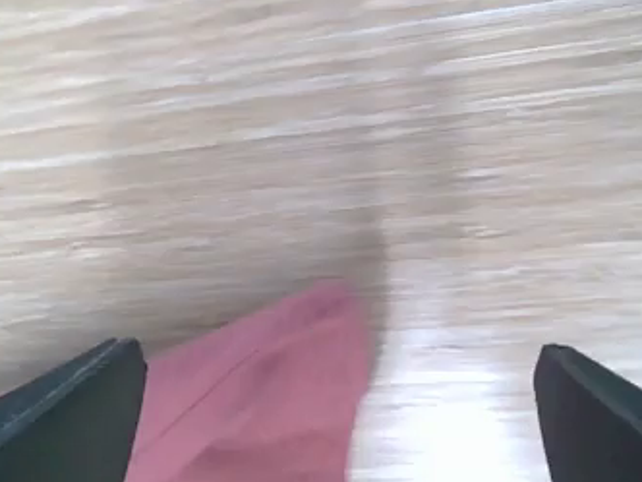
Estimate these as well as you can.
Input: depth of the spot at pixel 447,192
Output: around 305mm
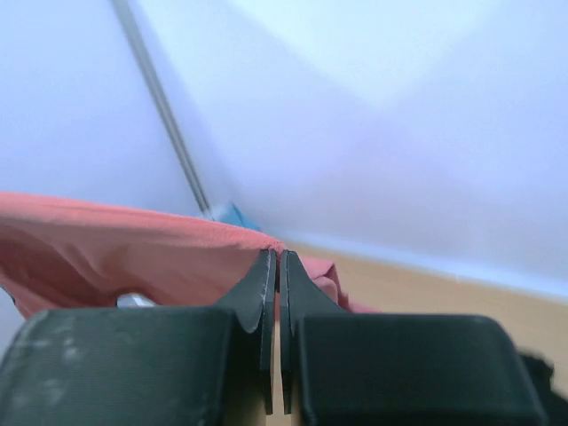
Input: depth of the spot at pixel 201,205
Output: around 1227mm
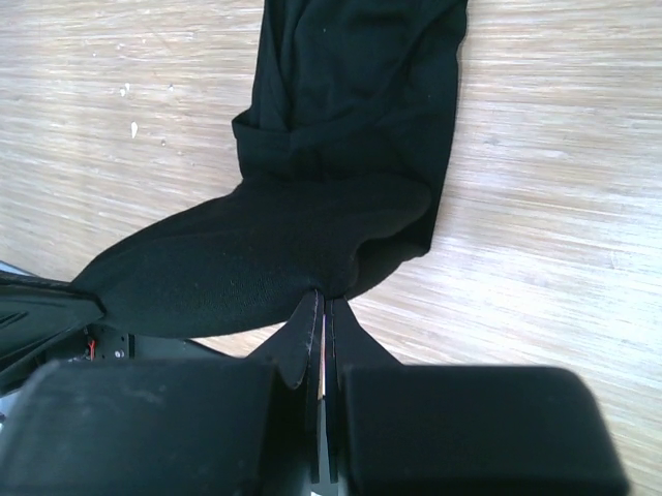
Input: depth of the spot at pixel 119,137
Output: around 450mm
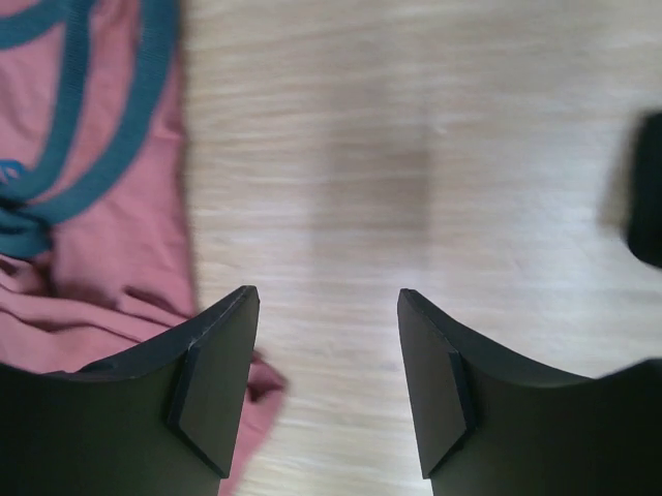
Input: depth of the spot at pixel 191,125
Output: around 213mm
